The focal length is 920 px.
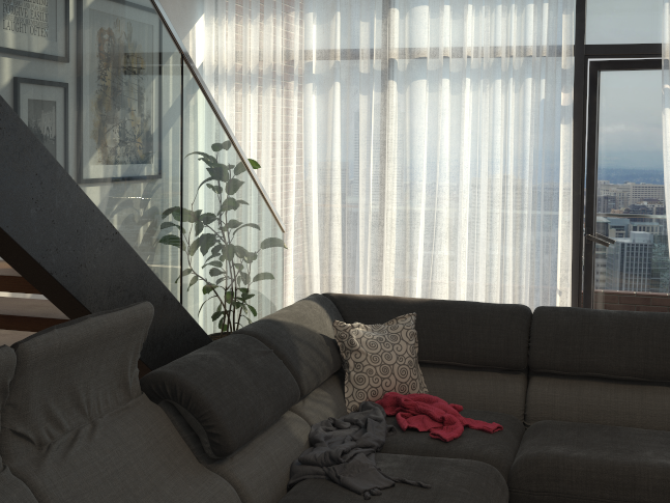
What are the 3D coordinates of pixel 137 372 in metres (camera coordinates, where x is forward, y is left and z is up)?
(2.72, 0.58, -0.35)

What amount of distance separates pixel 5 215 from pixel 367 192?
350 cm

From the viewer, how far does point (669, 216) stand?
503cm

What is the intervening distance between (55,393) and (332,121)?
370 centimetres

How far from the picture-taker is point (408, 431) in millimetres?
3384

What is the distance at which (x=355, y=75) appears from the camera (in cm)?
567

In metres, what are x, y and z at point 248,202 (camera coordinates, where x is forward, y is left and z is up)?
(3.84, 0.36, 0.20)

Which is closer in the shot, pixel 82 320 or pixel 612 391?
pixel 82 320

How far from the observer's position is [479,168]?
5.54 m

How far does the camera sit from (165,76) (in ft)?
10.1

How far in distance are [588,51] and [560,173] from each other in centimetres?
77

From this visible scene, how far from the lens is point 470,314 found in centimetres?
396

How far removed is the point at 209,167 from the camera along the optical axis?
11.4ft

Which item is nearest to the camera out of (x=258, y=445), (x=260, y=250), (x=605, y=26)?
(x=258, y=445)

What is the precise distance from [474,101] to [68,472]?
375 cm

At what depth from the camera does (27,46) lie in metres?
2.36

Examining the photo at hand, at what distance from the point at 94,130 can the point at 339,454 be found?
1.25 m

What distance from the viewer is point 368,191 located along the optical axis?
18.4 feet

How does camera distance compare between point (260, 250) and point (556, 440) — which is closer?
point (556, 440)

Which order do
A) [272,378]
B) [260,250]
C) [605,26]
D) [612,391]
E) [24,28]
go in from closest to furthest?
[24,28] → [272,378] → [612,391] → [260,250] → [605,26]

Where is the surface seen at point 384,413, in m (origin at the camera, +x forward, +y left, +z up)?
(3.55, -0.19, -0.61)

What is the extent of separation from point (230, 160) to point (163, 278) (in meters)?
0.69

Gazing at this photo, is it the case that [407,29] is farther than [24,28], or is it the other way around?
[407,29]
